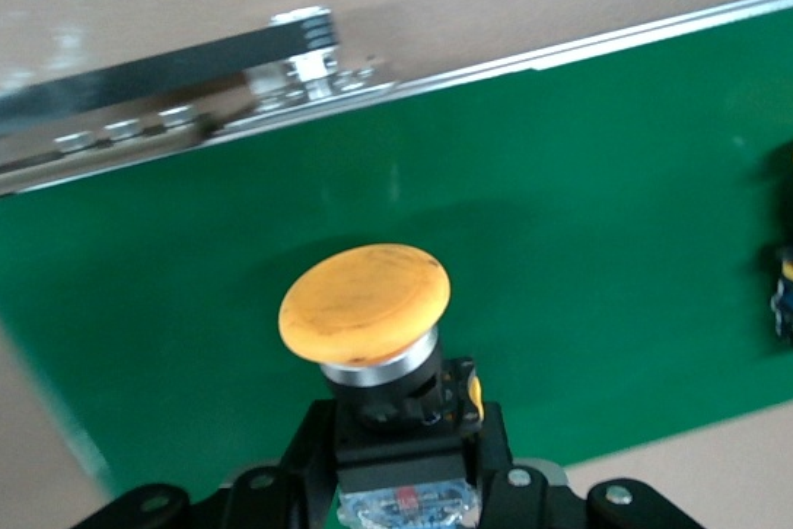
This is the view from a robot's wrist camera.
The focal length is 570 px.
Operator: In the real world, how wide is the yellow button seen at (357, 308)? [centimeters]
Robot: 4.0 cm.
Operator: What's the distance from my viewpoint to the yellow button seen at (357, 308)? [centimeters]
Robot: 12.9 cm.
